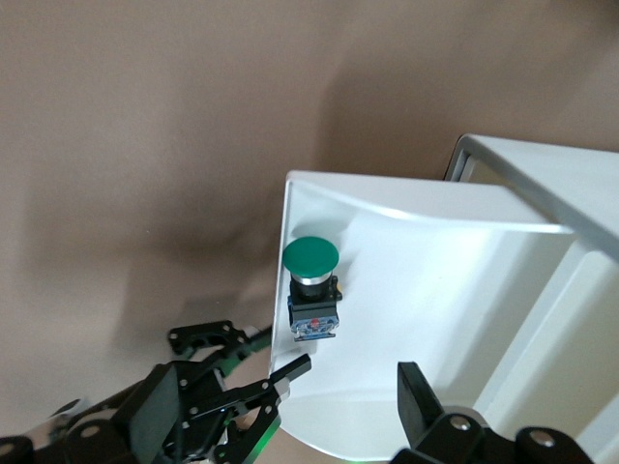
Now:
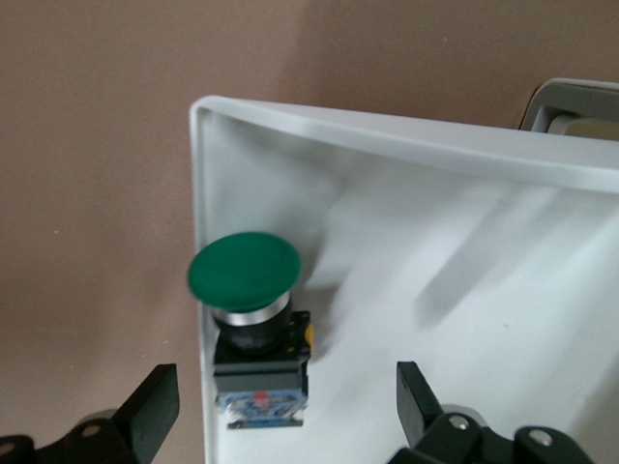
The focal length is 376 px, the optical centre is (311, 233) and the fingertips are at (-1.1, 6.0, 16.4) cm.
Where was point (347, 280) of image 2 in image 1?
[357, 258]
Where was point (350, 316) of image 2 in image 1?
[358, 277]
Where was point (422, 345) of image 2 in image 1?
[396, 291]
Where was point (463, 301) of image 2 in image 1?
[418, 268]
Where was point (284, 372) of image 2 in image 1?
[327, 307]
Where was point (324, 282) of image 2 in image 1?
[345, 259]
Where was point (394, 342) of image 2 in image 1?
[381, 291]
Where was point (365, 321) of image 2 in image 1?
[364, 278]
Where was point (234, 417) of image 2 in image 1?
[299, 334]
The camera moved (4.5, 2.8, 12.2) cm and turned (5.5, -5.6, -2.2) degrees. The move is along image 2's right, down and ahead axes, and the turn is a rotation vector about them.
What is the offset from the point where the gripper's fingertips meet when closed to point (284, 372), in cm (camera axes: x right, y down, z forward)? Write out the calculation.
In image 1: (327, 307)
Lens distortion: small
Without the rotation = (327, 307) rotated by (-5.5, 5.6, 2.2) degrees = (361, 347)
Disparity in x = 361 - 284 = 77 px
Pixels from centre = 361 - 311 = 50 px
Depth = (focal length × move right - pixels from centre × move ahead) / disparity = (376 × 4.5 - 50 × 12.2) / 77 = (1692 - 610) / 77 = 1082 / 77 = 14.1 cm
Right of the camera = (x - centre x) × depth / focal length = (284 - 311) × 14.1 / 376 = -1.0 cm
Down from the camera = (y - centre y) × depth / focal length = (372 - 233) × 14.1 / 376 = 5.2 cm
Offset = (right, down, depth) - fingertips = (-1.0, 5.2, 14.1) - (-1.1, 6.0, 16.4) = (0.1, -0.8, -2.3) cm
Is that point where the fingertips would close? maybe
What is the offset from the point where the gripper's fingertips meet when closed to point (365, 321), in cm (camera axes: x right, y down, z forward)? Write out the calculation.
In image 1: (364, 278)
Lens distortion: small
Without the rotation = (364, 278) rotated by (-5.5, 5.6, 2.2) degrees = (401, 319)
Disparity in x = 401 - 365 = 36 px
Pixels from centre = 401 - 311 = 90 px
Depth = (focal length × move right - pixels from centre × move ahead) / disparity = (376 × 4.5 - 90 × 12.2) / 36 = (1692 - 1098) / 36 = 594 / 36 = 16.5 cm
Right of the camera = (x - centre x) × depth / focal length = (365 - 311) × 16.5 / 376 = 2.4 cm
Down from the camera = (y - centre y) × depth / focal length = (321 - 233) × 16.5 / 376 = 3.9 cm
Offset = (right, down, depth) - fingertips = (2.4, 3.9, 16.5) - (-1.1, 6.0, 16.4) = (3.5, -2.1, 0.1) cm
Is that point where the fingertips would close? no
